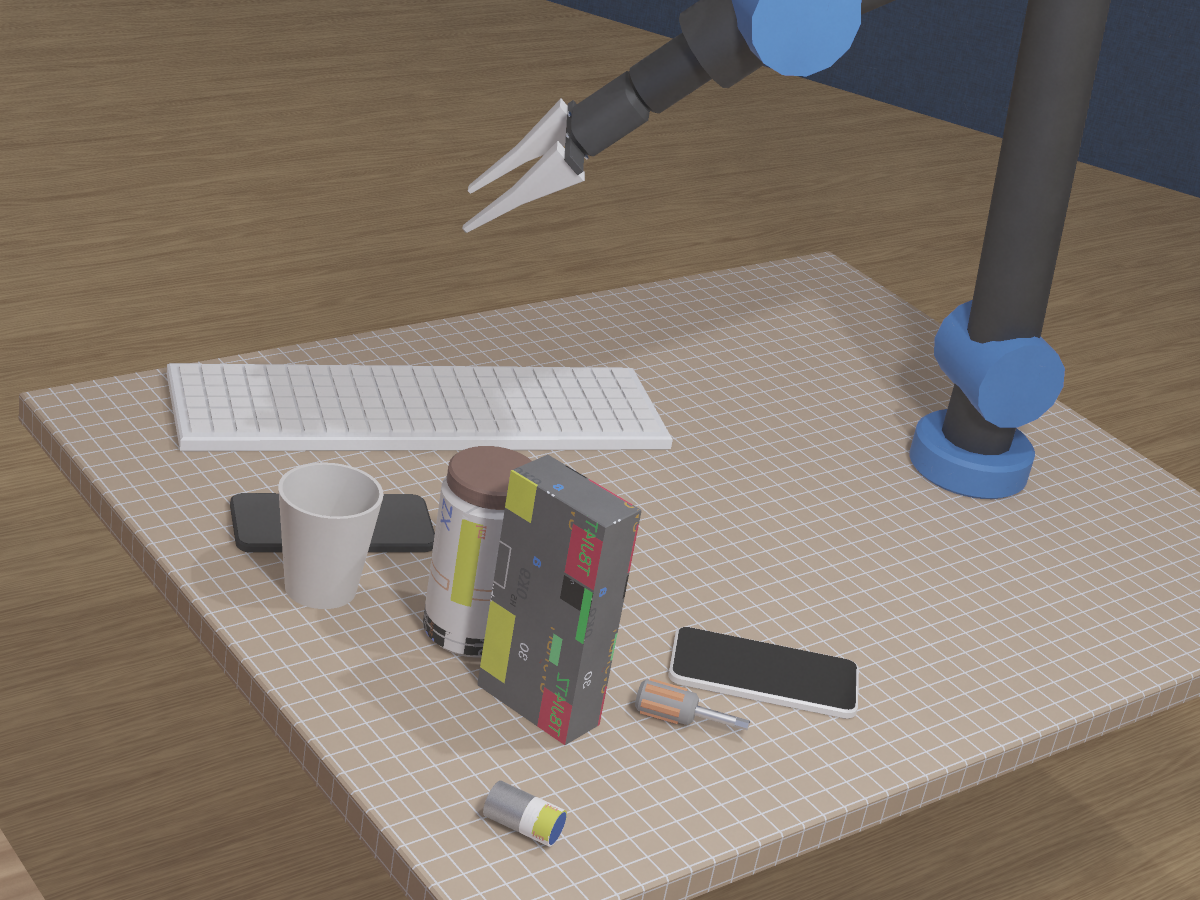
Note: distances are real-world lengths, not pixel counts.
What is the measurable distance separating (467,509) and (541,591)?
0.09 meters

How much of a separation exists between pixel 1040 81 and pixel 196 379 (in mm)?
759

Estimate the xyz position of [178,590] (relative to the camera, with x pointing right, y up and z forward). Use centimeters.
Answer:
(-31.9, -10.6, 154.3)

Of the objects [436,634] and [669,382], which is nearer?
[436,634]

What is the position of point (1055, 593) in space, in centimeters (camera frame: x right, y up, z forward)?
(38.5, -12.1, 172.5)

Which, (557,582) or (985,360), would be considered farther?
(985,360)

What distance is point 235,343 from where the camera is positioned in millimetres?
3170

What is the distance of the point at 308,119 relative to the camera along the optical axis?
157.35 inches

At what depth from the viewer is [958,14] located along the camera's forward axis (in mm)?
4456

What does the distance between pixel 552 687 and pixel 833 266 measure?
0.93 meters

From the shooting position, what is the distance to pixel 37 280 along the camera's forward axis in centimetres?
324.7

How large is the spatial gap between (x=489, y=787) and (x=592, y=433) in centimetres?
48.7

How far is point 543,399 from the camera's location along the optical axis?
1.84 meters

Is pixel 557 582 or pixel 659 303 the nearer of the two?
pixel 557 582

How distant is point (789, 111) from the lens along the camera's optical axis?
4.46 meters

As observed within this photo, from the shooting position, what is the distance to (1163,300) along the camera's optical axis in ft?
12.74

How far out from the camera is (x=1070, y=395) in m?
3.47

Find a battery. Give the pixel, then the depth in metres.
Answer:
[525, 813], 1.344 metres

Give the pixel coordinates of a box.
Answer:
[557, 597]
